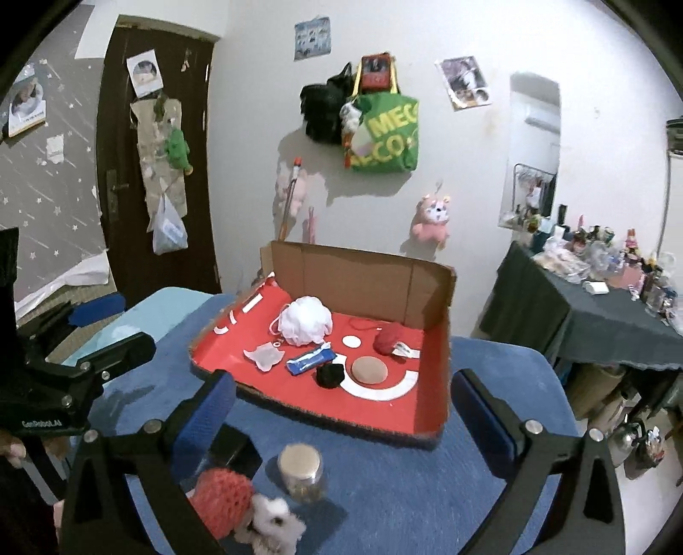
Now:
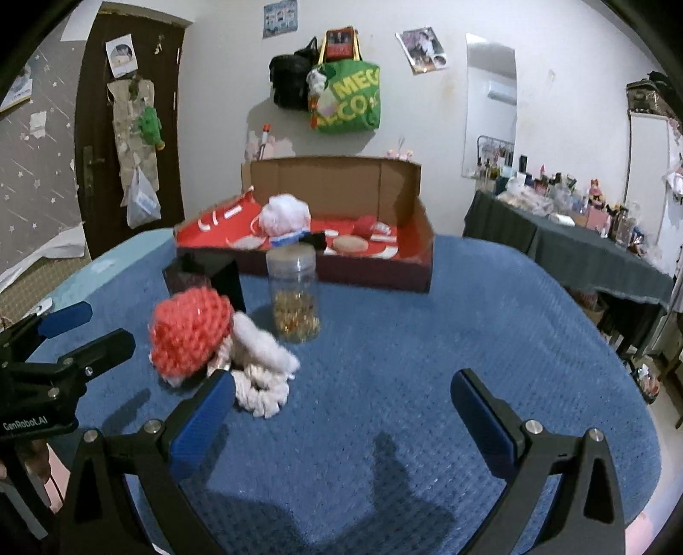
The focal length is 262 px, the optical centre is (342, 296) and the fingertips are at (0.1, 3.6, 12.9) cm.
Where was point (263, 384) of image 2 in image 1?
[275, 548]
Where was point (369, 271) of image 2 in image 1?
[379, 435]
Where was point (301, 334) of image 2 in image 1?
[308, 501]
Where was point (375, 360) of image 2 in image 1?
[368, 530]
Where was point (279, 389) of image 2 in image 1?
[288, 552]
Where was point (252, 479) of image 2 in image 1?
out of view
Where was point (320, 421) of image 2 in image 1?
out of view
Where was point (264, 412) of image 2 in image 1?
out of view
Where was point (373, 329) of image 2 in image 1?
[372, 496]
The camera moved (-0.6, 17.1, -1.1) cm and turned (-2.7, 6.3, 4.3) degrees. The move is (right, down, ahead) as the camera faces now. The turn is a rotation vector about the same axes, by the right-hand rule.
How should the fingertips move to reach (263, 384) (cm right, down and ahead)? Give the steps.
Same point in image 1: (275, 548)
Lens distortion: too large to triangulate
Estimated depth ≈ 16.3 cm
Right of the camera ≈ -5.3 cm
Down from the camera ≈ 5.9 cm
From the fingertips = (right, down, depth) - fingertips = (-5.3, 5.9, 16.3) - (0.1, 3.6, 12.9) = (-5.4, 2.3, 3.4) cm
If I closed now, would that point be between the fingertips? no
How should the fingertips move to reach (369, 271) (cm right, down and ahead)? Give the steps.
Same point in image 1: (379, 435)
Lens distortion: too large to triangulate
Estimated depth ≈ 29.0 cm
Right of the camera = (x - centre x) × depth / focal length = (369 - 342) × 29.0 / 262 = 3.0 cm
Down from the camera = (y - centre y) × depth / focal length = (271 - 296) × 29.0 / 262 = -2.8 cm
From the fingertips = (right, down, depth) - fingertips = (3.0, -2.8, 29.0) - (0.1, 3.6, 12.9) = (2.9, -6.4, 16.1) cm
If I closed now, would that point be between the fingertips? no
